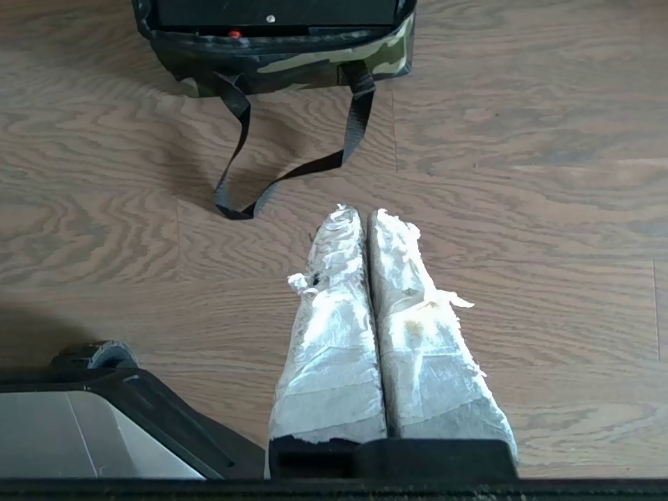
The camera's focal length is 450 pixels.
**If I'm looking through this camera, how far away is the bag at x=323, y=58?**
roughly 46.1 centimeters

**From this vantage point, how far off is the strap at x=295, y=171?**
roughly 58.8 centimeters

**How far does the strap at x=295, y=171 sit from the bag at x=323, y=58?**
roughly 16.3 centimeters

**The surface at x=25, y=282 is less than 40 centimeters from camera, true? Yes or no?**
no

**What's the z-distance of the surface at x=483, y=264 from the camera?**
roughly 57.5 centimeters

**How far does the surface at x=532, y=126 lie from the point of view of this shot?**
roughly 57.8 centimeters

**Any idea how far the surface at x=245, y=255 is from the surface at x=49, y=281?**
roughly 27.8 centimeters

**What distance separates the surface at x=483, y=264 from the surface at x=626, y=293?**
roughly 17.8 centimeters

